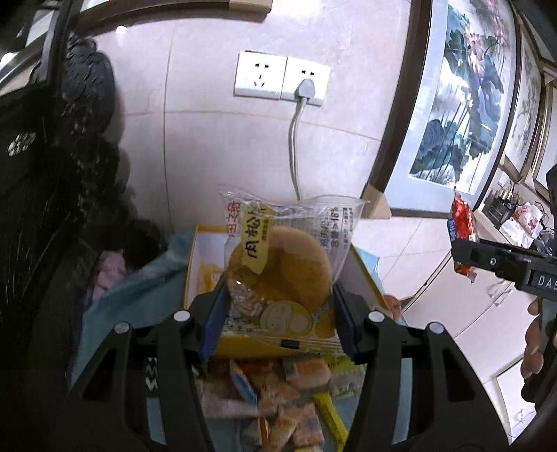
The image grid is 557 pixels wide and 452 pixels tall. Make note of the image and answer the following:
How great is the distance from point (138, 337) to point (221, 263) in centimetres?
40.8

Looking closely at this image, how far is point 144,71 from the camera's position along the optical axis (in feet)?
0.851

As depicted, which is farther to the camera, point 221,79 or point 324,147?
point 324,147

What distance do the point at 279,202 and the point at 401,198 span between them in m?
0.341

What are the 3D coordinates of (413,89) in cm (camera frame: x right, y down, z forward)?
(29.1, -28.4, 32.3)

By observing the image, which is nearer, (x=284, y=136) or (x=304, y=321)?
(x=304, y=321)

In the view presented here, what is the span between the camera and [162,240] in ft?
1.522

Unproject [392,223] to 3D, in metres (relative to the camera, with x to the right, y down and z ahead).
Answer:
(0.370, 0.005, 0.621)

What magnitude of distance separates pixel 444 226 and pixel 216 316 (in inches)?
38.39

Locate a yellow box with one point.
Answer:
(198, 257)

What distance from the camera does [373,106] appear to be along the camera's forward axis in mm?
385

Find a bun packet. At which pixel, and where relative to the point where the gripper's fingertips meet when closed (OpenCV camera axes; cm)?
(282,264), offset (0.2, -1.6, -3.7)

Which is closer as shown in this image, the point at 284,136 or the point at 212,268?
the point at 284,136

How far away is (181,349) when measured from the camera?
5.7 centimetres

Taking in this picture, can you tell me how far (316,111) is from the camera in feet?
1.244

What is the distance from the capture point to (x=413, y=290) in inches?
41.46

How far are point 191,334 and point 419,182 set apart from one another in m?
0.628

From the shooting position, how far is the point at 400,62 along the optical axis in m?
0.319

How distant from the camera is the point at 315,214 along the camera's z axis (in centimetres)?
10.5
